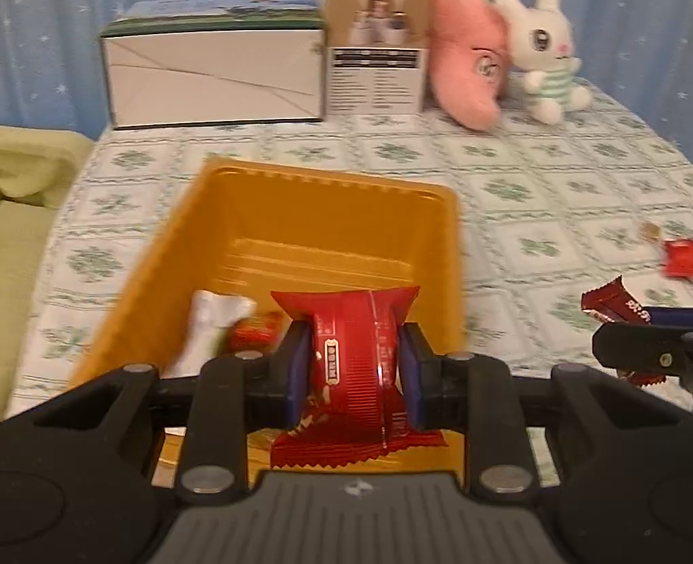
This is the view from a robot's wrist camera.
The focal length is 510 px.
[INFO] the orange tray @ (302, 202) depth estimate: 16.8 inches
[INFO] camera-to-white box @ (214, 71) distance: 21.9 inches
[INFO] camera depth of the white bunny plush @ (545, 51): 23.2 inches
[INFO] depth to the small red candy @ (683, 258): 16.8 inches
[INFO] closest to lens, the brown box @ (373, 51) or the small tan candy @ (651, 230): The small tan candy
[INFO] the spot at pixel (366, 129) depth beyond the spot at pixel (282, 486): 21.7 inches
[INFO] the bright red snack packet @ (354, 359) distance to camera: 5.5 inches
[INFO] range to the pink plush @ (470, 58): 24.3 inches
